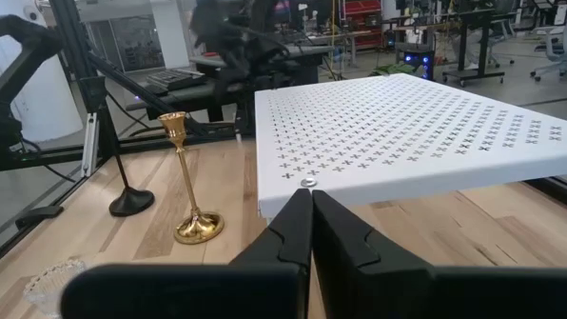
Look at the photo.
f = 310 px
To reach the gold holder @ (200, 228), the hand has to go left.
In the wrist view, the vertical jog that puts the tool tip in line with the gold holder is 18.7 cm down.
